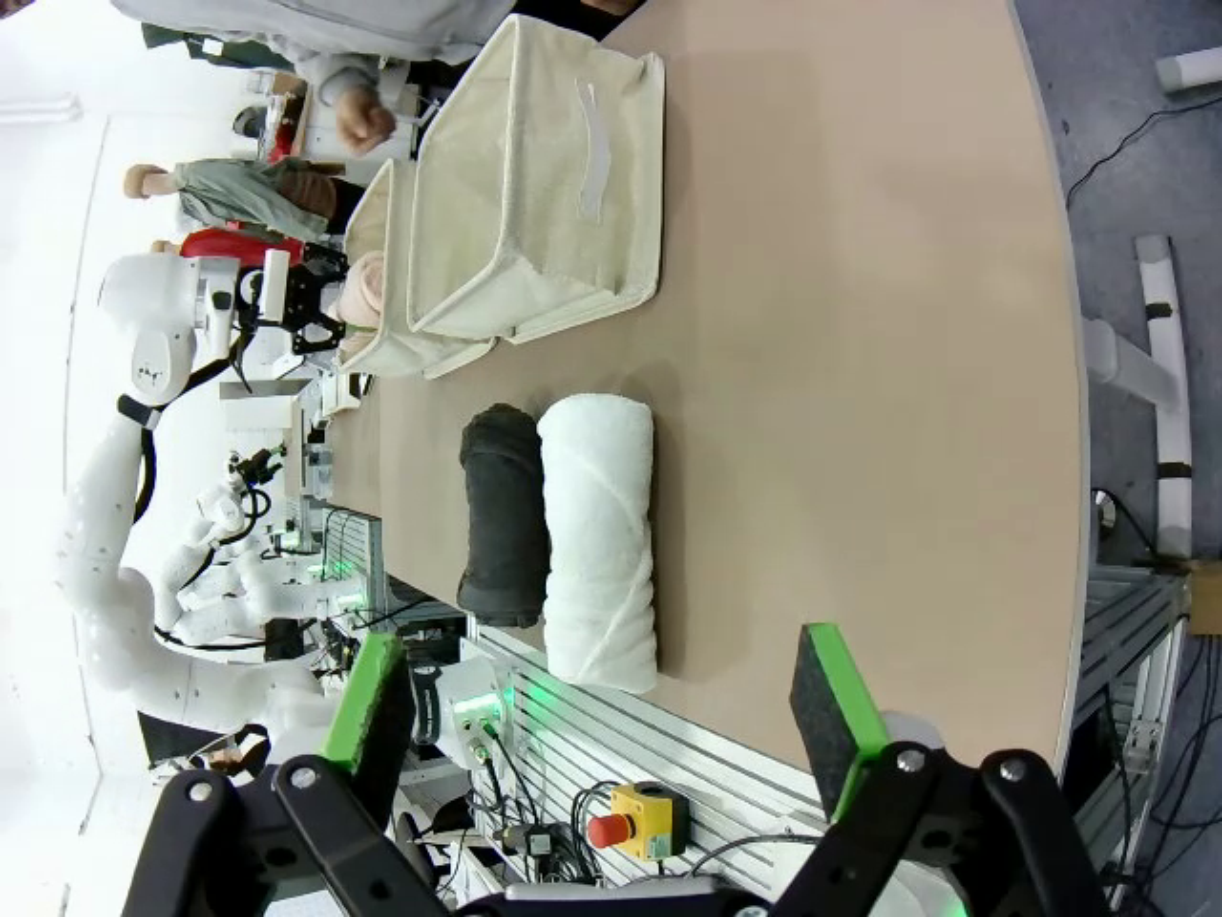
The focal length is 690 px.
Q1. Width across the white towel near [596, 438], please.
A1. About 6.9 centimetres, judging by the image.

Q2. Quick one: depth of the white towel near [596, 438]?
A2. About 48.2 centimetres.

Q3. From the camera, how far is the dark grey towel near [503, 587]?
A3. Depth: 62.7 centimetres.

